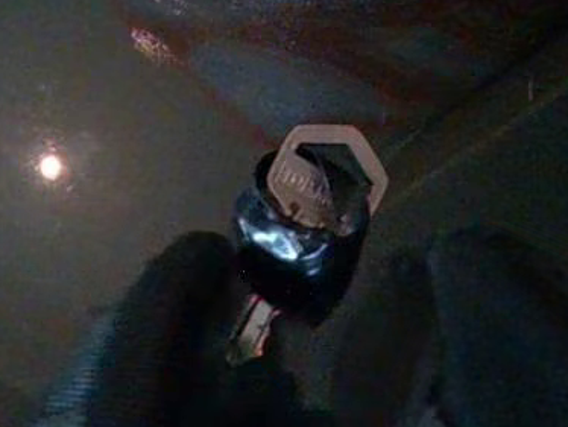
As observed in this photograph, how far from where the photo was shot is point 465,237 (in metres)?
0.093

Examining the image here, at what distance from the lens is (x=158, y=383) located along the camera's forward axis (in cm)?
6.9

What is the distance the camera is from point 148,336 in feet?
0.243

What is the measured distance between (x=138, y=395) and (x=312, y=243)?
3.9 cm

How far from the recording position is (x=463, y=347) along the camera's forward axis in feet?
0.274

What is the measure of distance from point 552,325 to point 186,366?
0.145 ft

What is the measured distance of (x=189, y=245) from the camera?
0.318ft

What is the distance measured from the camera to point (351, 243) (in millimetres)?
100

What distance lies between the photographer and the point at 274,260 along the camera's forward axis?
0.321 ft

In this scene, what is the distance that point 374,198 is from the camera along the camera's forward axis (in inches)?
4.10

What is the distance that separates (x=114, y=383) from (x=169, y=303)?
0.051 feet

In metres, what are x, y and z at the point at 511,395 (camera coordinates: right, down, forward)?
(0.027, 0.022, 0.075)

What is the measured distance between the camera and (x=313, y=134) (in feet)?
0.336

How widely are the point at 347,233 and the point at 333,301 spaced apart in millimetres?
12

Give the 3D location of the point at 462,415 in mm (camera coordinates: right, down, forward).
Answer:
(23, 27, 81)

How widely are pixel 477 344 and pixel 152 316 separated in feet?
0.140

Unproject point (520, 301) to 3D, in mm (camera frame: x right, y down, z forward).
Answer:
(30, 11, 79)
